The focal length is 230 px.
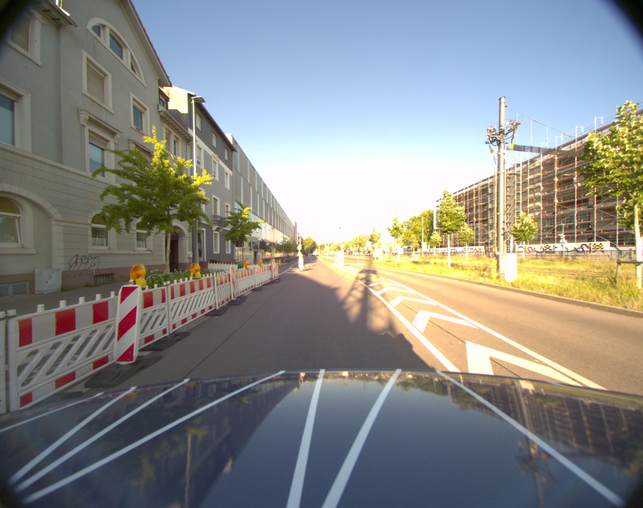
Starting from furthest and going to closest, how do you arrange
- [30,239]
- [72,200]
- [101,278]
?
[101,278]
[72,200]
[30,239]

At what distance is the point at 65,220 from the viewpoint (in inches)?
372

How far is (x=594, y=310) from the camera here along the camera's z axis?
17.8ft

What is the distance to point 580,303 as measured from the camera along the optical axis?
6.32 meters

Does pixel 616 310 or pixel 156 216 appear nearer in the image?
pixel 616 310

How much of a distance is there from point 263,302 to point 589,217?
182 ft

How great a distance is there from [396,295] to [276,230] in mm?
57152

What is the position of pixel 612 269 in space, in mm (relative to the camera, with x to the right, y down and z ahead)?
(10405, 450, 8121)

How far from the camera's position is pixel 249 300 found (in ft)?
28.2

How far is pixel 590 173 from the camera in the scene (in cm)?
781

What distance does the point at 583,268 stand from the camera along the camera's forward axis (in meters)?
19.9

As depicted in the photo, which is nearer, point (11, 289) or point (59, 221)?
point (11, 289)

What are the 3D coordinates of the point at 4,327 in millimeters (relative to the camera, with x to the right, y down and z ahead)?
(-7581, 1693, 5381)

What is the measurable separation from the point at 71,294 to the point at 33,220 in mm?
3052

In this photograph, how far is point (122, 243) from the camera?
39.8 feet

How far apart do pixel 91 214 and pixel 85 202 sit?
0.59 metres

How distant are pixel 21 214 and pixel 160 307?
30.6 feet

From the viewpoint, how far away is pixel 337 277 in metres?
16.3

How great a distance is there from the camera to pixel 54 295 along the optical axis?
877 centimetres

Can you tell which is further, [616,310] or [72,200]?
[72,200]

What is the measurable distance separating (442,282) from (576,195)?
45.9 m

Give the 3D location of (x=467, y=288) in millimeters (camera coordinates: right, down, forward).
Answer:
(6165, 1372, 9616)

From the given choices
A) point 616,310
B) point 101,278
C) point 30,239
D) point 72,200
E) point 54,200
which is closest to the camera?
point 616,310
